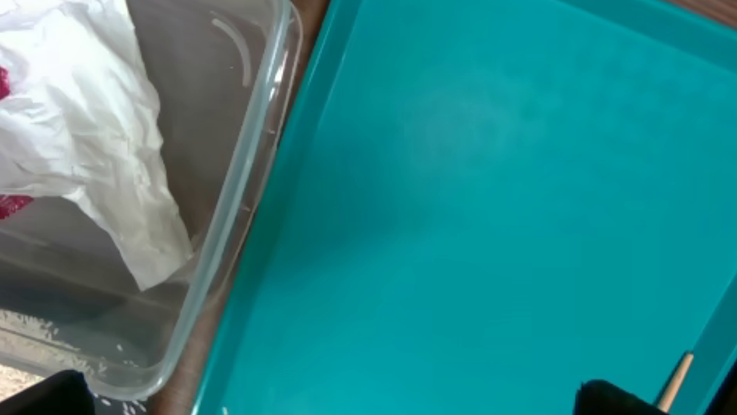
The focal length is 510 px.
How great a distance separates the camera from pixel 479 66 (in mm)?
289

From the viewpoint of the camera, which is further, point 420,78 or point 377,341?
point 377,341

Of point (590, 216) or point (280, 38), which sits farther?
point (590, 216)

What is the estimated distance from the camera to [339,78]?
285 millimetres

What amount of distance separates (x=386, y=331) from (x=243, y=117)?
15.6cm

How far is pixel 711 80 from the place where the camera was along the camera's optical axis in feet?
0.987

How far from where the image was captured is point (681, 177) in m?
0.311

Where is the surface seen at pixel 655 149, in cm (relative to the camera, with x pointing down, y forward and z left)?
(-3.3, 30.6, -16.7)

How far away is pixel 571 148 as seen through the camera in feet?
0.992

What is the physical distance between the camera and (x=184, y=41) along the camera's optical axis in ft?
0.892

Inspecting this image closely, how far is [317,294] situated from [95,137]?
15.2 cm

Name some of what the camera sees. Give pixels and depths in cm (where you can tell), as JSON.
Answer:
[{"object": "clear tub", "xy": [230, 235]}, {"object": "teal tray", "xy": [504, 219], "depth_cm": 30.8}]

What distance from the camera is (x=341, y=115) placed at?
0.288 m

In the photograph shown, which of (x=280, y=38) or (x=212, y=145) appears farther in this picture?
(x=212, y=145)

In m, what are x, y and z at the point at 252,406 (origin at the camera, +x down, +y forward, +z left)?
(0.129, 0.320, 0.075)

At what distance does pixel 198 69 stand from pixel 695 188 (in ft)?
0.978

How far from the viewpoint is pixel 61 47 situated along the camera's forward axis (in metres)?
0.234

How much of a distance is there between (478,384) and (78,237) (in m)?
0.264
